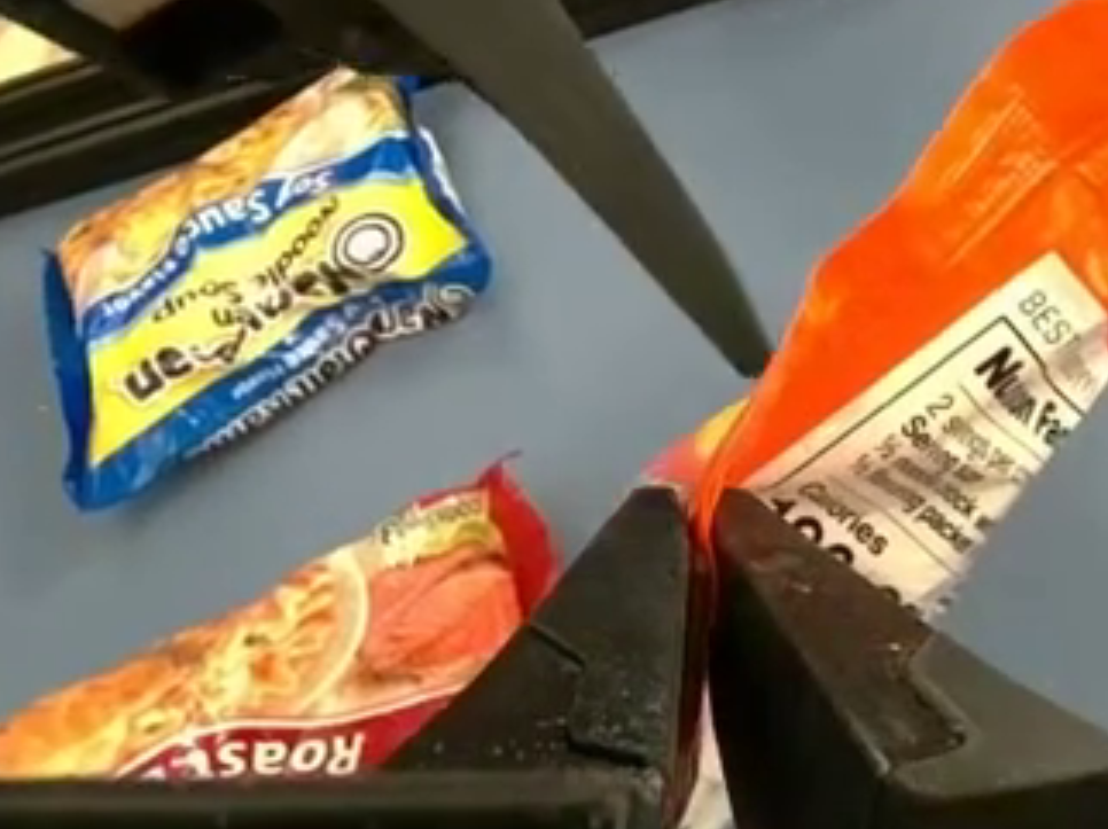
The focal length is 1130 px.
> Pulling a blind down over this picture from the top, which disappears first: the yellow-and-blue Maruchan packet at pixel (294, 249) or the red Maruchan noodle packet at pixel (287, 689)?
The yellow-and-blue Maruchan packet.
> Treating the image as a 2D array with row 0 at the bottom, is the red Maruchan noodle packet at pixel (287, 689) in a higher-numbered row than the yellow-and-blue Maruchan packet at pixel (294, 249)?
No.
> Scanning sideways across the image, starting from which edge, left or right, would the red Maruchan noodle packet at pixel (287, 689) turn up later?
Right.
> If someone denied that the yellow-and-blue Maruchan packet at pixel (294, 249) is farther from the camera than the red Maruchan noodle packet at pixel (287, 689), would they be wrong or right?
Wrong.
